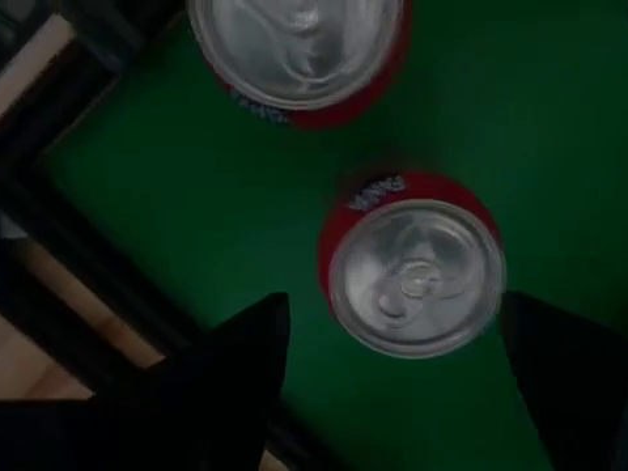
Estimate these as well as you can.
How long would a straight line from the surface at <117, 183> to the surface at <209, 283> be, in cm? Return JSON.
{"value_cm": 8.0}

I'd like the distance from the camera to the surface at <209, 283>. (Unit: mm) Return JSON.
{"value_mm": 274}

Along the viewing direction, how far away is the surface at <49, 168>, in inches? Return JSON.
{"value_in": 10.2}

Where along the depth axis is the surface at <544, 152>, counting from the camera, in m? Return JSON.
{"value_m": 0.231}

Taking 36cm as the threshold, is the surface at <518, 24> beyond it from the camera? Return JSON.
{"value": false}

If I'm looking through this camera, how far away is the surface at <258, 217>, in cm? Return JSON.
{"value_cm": 25.8}

